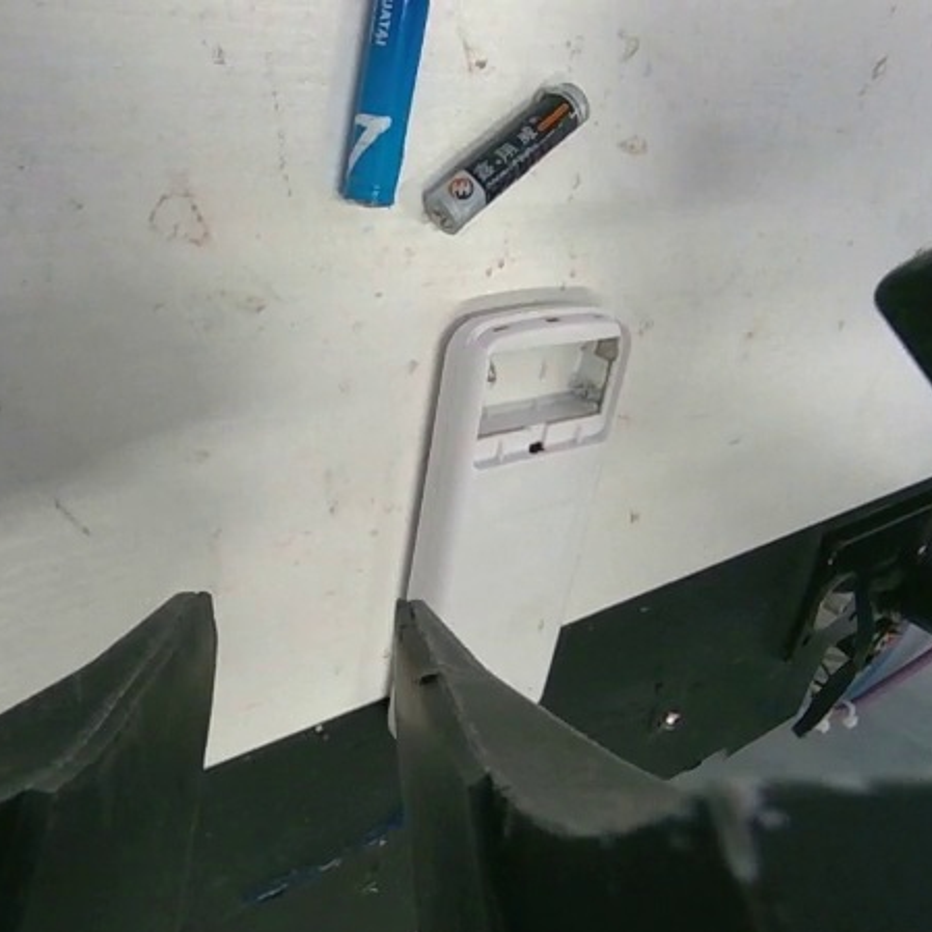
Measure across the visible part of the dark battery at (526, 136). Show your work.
Real span ≈ 4.3 cm
Endpoints: (430, 220), (579, 91)
Span in pixels = √((579 − 430)² + (220 − 91)²) = 197 px
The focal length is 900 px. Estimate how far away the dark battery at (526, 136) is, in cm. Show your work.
Depth = focal length × real span ÷ span in pixels = 900 × 4.3 ÷ 197 = 19.6 cm
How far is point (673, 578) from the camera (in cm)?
33.6
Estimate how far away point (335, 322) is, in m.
0.197
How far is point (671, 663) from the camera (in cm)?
36.9
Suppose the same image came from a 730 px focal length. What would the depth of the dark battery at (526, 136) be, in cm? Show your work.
Depth = focal length × real span ÷ span in pixels = 730 × 4.3 ÷ 197 = 15.9 cm
